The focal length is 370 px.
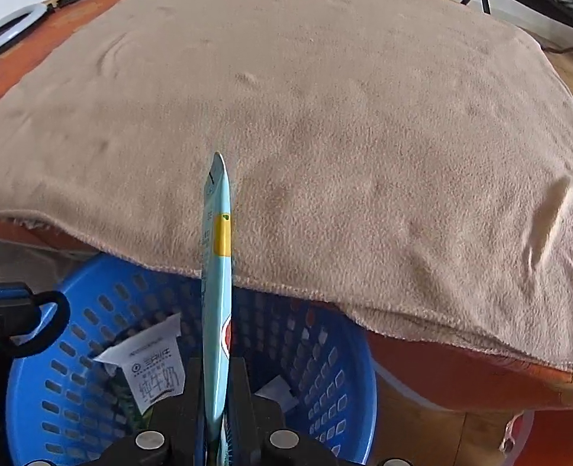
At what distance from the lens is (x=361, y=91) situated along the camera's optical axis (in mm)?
270

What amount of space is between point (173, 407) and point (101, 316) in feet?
0.754

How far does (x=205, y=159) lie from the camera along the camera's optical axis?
227 millimetres

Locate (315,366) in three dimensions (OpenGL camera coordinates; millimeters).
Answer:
(28, -112, -297)

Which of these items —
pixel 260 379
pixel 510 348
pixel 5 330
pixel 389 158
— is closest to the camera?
pixel 5 330

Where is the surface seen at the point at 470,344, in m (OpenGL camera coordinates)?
(0.097, -0.052, -0.164)

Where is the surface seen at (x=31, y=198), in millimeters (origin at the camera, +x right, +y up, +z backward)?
(-176, 29, -209)

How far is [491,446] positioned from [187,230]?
464mm

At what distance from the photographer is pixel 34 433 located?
0.584 ft

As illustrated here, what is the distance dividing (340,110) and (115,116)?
174 millimetres

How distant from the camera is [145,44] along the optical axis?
0.335 metres

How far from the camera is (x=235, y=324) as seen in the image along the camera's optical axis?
14.70 inches

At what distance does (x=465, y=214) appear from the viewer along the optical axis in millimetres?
206

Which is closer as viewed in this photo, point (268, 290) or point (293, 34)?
point (268, 290)

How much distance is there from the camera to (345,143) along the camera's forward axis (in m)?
0.234

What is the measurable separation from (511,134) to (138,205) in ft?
0.960

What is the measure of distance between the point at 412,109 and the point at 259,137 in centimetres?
12.2

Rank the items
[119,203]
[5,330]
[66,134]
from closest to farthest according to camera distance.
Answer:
[5,330] → [119,203] → [66,134]

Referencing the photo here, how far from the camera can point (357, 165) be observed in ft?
0.736

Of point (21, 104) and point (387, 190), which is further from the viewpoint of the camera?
point (21, 104)

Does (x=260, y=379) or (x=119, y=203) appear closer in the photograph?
(x=119, y=203)

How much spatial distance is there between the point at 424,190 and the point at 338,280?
8.6 cm

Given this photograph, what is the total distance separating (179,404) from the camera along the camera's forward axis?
0.085m
